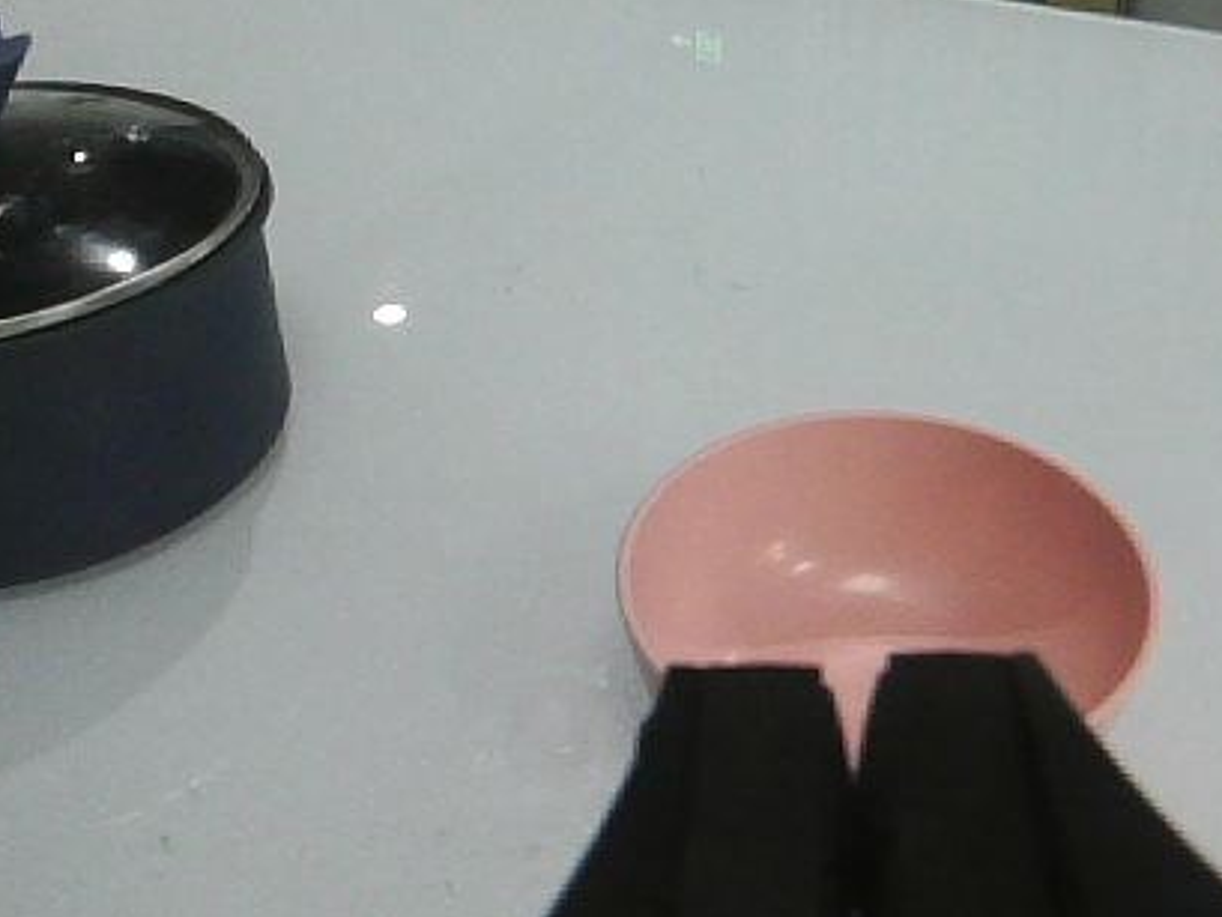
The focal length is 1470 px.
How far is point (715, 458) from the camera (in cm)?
40.4
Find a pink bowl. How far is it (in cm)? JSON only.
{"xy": [838, 542], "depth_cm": 41.3}
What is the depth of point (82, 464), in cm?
41.8
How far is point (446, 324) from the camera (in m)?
0.56
